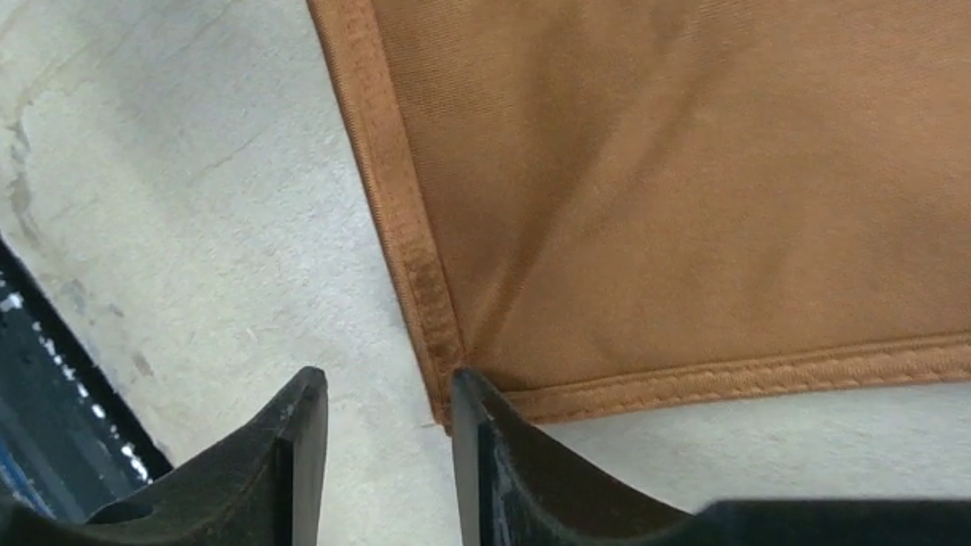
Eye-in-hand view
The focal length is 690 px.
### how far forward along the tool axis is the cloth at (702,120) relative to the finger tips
2.8 centimeters

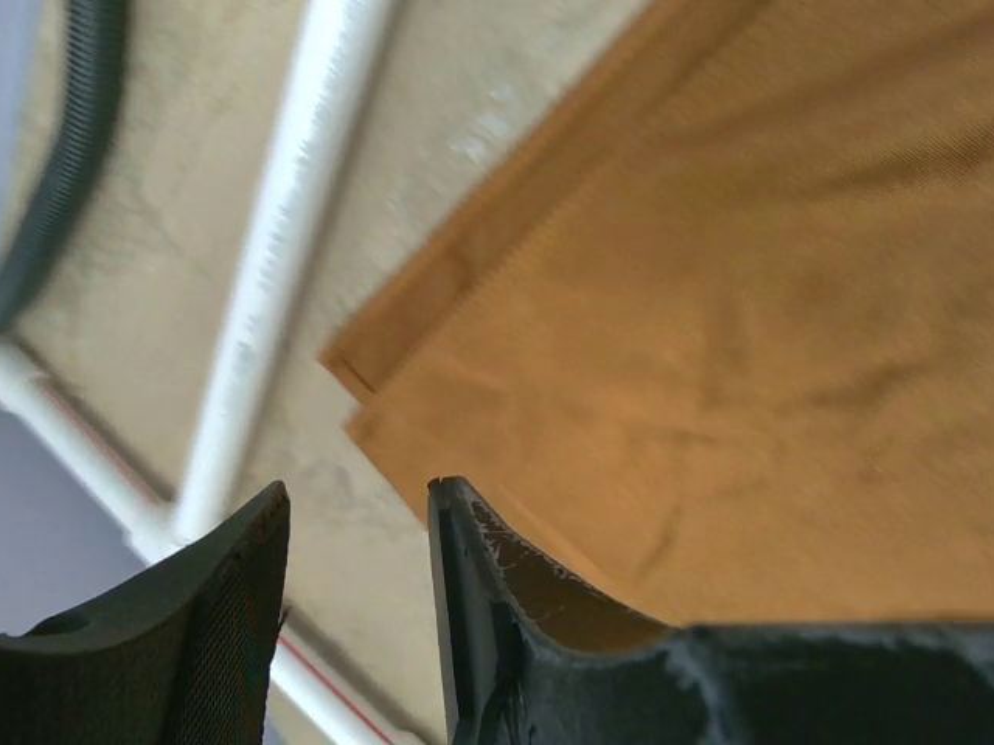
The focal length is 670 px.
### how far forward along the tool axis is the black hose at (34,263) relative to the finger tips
20.8 centimeters

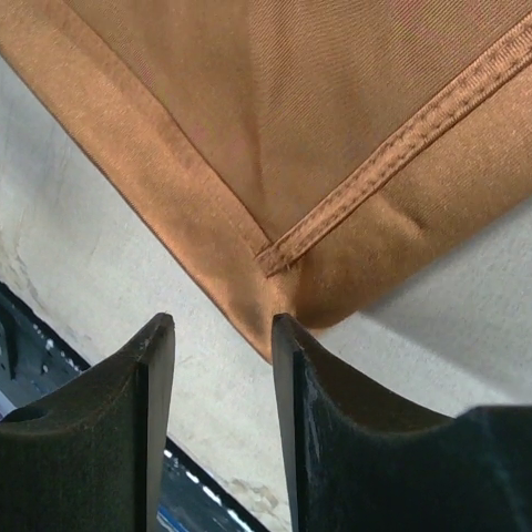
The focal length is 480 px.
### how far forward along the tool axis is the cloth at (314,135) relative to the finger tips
3.2 centimeters

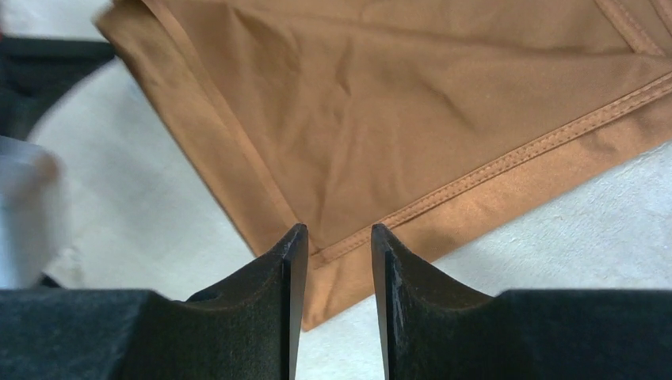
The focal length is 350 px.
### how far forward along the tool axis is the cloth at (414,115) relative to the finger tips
7.2 centimeters

